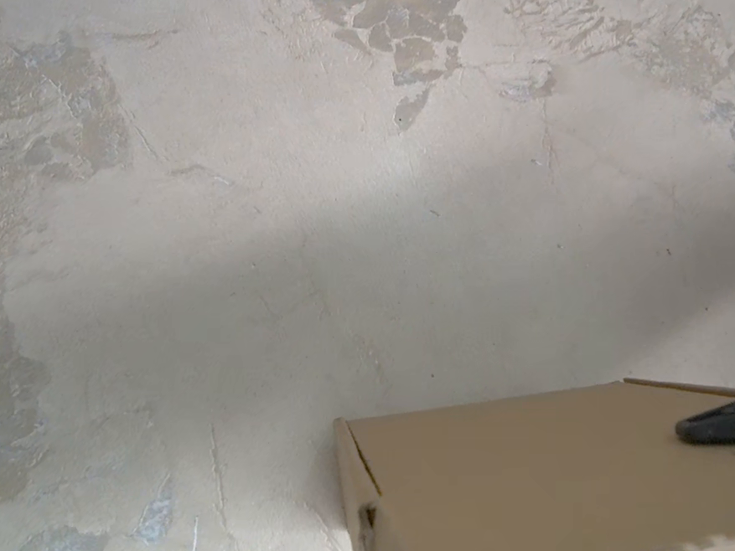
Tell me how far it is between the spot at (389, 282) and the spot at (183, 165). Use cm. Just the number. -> 12.3
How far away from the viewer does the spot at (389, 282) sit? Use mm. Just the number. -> 309
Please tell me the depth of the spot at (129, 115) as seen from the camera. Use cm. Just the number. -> 31.1
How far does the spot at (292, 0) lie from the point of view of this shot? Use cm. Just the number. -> 35.5
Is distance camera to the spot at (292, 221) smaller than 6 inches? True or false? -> false
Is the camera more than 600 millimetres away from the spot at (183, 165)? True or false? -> false
